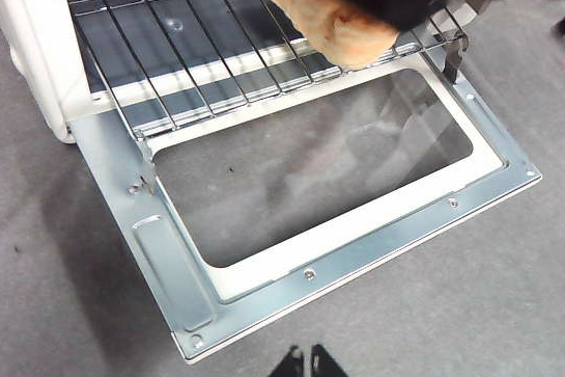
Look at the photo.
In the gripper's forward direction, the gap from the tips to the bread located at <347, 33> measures 0.134 meters.
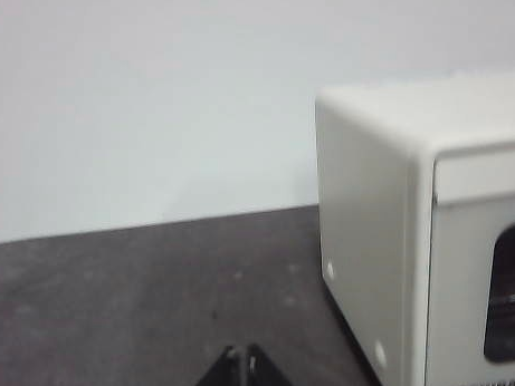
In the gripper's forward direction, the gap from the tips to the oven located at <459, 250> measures 0.119 meters.
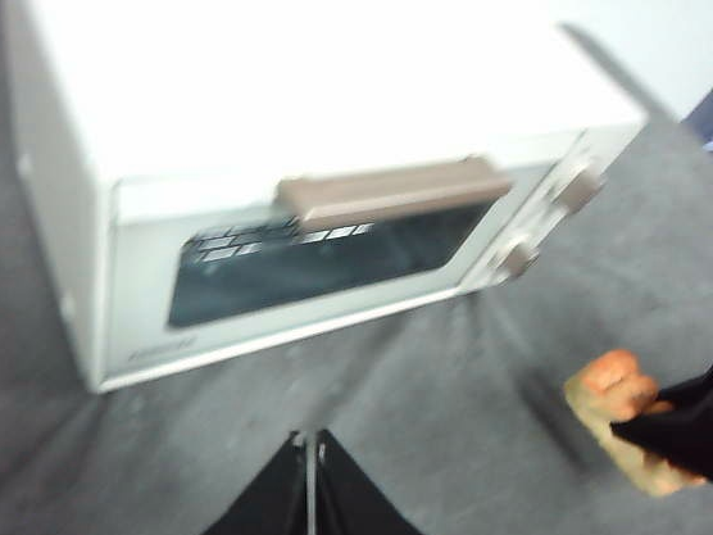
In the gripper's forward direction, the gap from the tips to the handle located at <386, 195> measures 0.171 meters.
